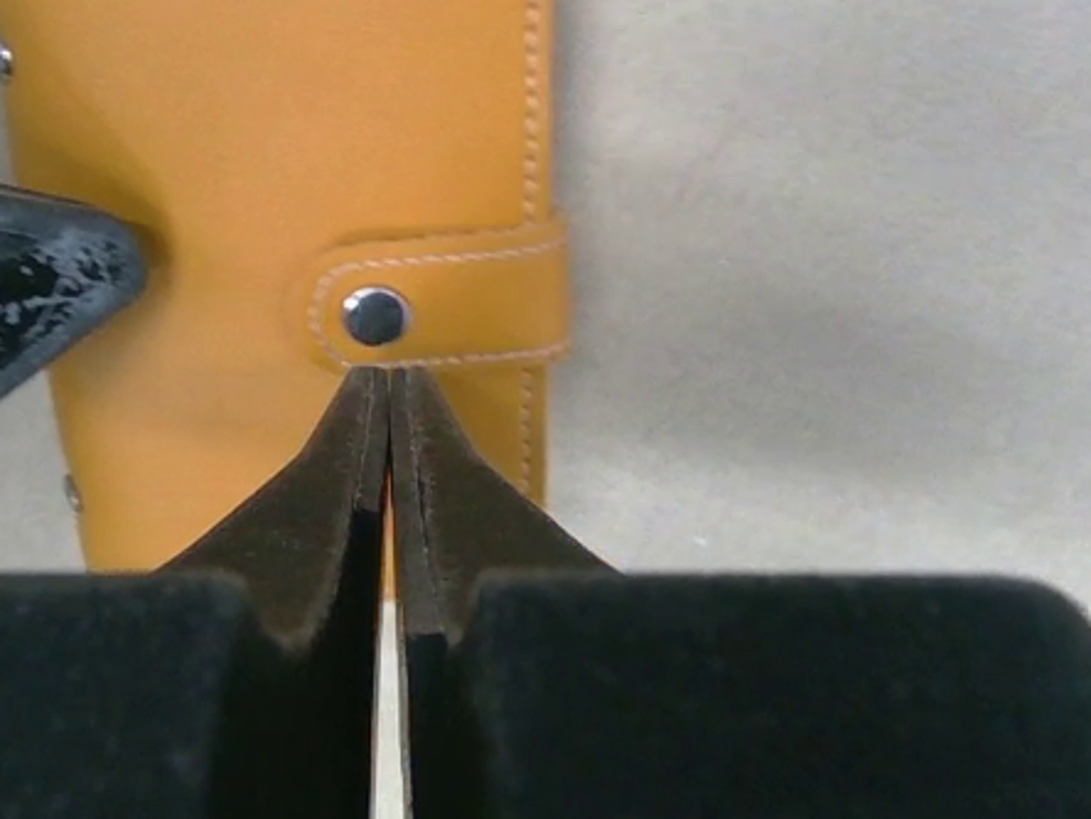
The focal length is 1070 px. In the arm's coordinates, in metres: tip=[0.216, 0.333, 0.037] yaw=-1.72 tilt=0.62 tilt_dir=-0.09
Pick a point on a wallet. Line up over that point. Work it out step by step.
Wallet: pixel (276, 84)
Going straight down, the gripper lands at: (398, 328)
Gap right in the picture ≈ -0.015 m
Gap up in the picture ≈ 0.041 m
Picture right, in the arm's axes = (cos(yaw), sin(yaw)) = (cos(-1.72), sin(-1.72)) = (-0.149, -0.989)
Picture up, in the arm's axes = (-sin(yaw), cos(yaw)) = (0.989, -0.149)
Move = gap right × picture right + gap up × picture up = -0.015 × (-0.149, -0.989) + 0.041 × (0.989, -0.149) = (0.043, 0.009) m
Goal = tip + move = (0.216, 0.333) + (0.043, 0.009) = (0.259, 0.342) m
Length of the move = √(0.043² + 0.009²) = 0.044 m
Lined up before moving (within 0.02 m)? 0.044 ≥ 0.02, so no
